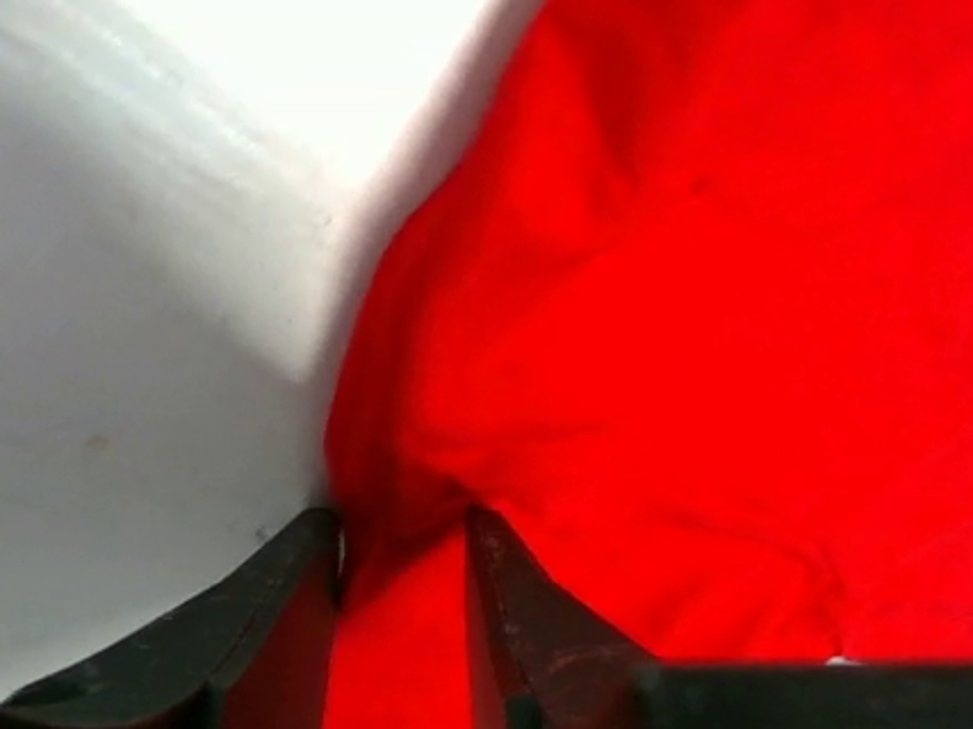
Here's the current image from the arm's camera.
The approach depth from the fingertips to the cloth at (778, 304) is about 4cm.
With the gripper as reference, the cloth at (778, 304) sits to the right.
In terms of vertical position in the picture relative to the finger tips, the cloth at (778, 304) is further up.
